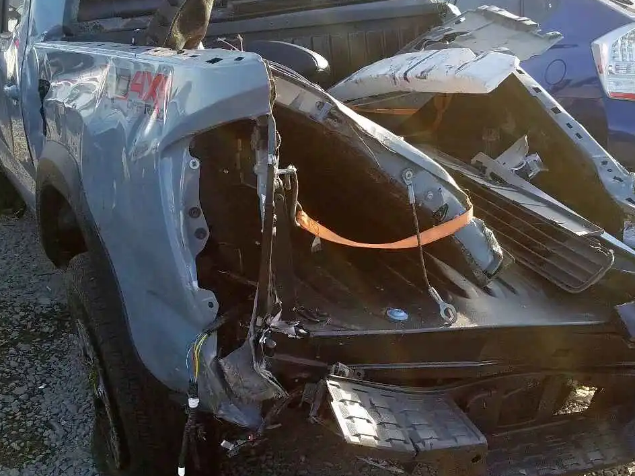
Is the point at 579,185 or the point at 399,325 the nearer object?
the point at 399,325

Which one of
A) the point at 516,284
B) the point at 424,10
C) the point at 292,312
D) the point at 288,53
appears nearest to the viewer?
the point at 292,312

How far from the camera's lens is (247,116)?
1984 millimetres

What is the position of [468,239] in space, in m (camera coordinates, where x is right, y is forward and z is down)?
(0.47, 2.35, 0.00)

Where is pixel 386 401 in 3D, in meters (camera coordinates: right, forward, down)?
(0.19, 2.09, 0.45)

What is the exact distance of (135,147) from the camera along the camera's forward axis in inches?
89.3

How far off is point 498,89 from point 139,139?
172cm

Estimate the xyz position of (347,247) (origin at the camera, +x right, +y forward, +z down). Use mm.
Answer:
(100, 2535, 31)

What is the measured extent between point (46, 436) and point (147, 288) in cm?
116

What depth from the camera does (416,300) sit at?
7.70ft

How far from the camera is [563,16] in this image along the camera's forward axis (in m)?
5.48

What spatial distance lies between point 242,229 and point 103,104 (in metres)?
0.70

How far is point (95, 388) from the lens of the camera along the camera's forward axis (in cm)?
267

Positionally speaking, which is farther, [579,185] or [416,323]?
[579,185]

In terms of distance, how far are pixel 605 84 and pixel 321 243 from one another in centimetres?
334

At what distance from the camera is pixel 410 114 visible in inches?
141

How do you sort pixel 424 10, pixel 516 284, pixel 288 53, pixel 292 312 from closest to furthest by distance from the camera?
pixel 292 312
pixel 516 284
pixel 288 53
pixel 424 10

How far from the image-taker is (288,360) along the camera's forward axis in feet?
6.69

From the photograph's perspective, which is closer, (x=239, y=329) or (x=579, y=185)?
(x=239, y=329)

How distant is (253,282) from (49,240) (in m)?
1.40

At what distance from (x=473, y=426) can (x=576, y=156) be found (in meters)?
1.58

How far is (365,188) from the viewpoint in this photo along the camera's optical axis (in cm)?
241

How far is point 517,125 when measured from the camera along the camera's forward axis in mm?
3410
